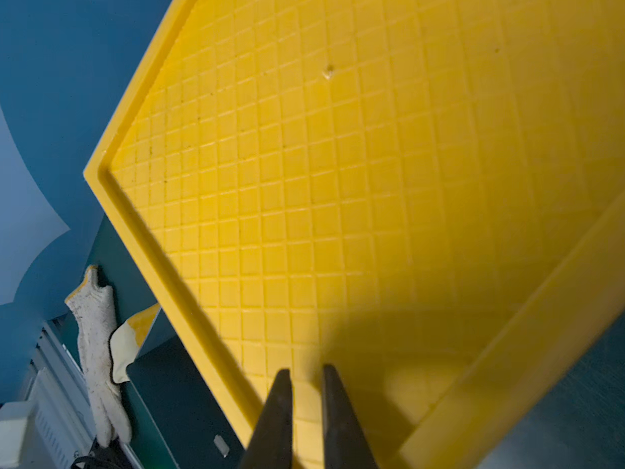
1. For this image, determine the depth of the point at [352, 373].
roughly 0.103 m
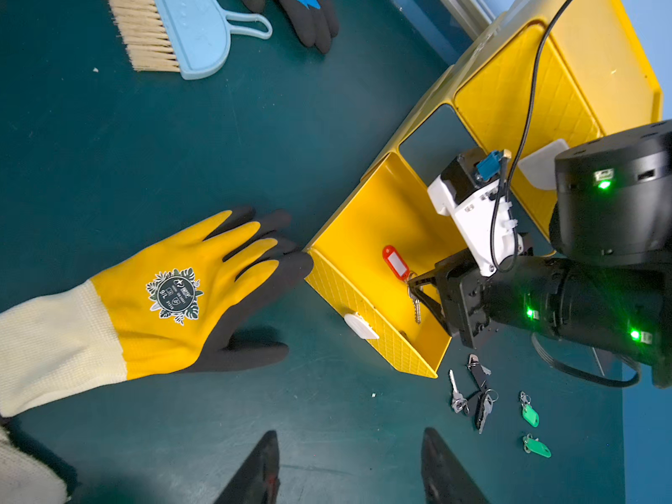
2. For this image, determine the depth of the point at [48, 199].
roughly 0.229 m
